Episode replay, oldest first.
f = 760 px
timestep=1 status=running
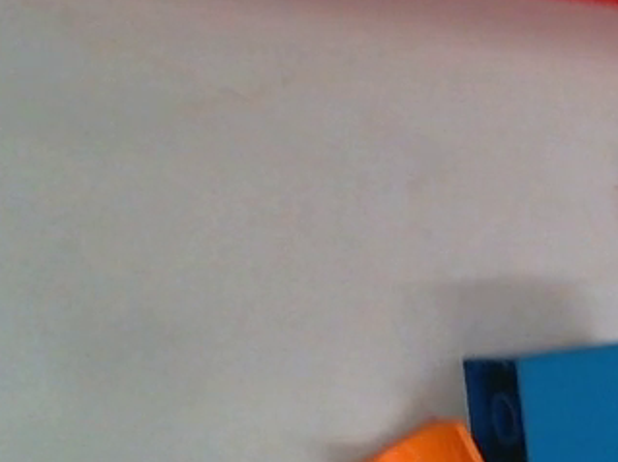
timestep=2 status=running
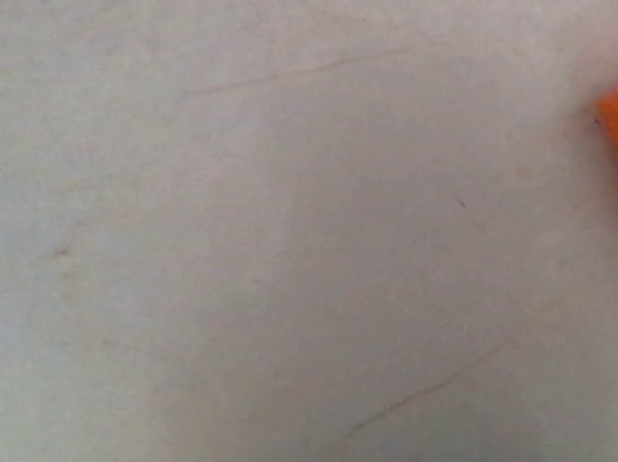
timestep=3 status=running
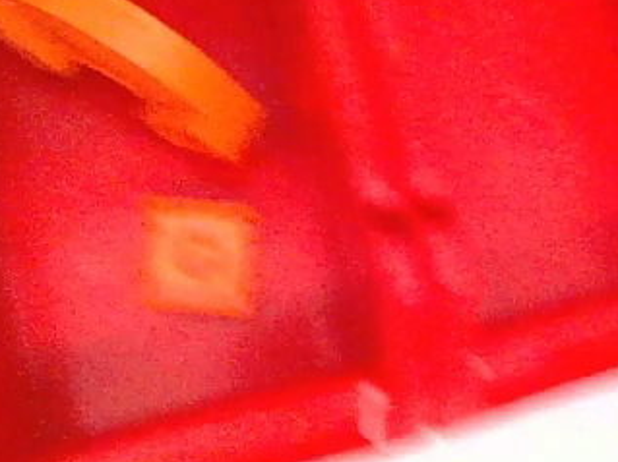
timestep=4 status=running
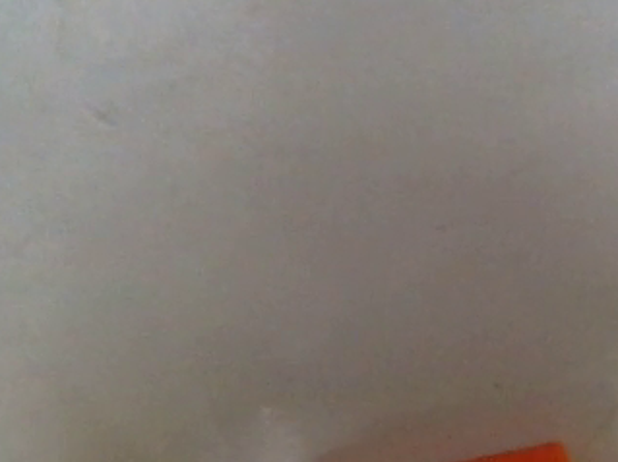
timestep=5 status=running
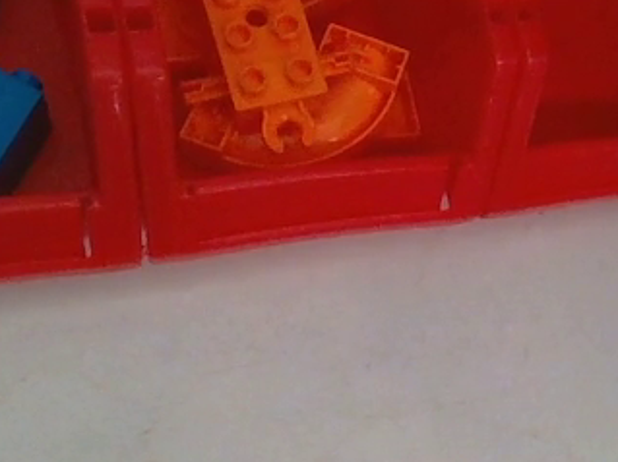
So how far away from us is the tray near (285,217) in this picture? Around 0.255 meters
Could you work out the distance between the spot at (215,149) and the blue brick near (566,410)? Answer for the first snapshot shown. Around 0.105 meters
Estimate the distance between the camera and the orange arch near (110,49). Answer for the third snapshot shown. Around 0.205 meters
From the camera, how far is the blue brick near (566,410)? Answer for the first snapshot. Around 0.168 meters
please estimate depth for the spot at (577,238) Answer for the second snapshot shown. Around 0.097 meters
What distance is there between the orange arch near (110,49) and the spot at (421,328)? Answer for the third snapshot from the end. Around 0.106 meters
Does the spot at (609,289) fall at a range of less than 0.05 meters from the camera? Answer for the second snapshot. No
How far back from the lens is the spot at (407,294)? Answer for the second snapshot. Around 0.100 meters
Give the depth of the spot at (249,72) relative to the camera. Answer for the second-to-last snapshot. Around 0.074 meters
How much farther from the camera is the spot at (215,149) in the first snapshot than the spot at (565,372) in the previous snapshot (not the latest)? 0.112 meters
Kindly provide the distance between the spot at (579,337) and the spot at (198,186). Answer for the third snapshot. Around 0.125 meters
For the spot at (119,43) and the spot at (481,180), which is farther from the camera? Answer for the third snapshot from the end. The spot at (481,180)
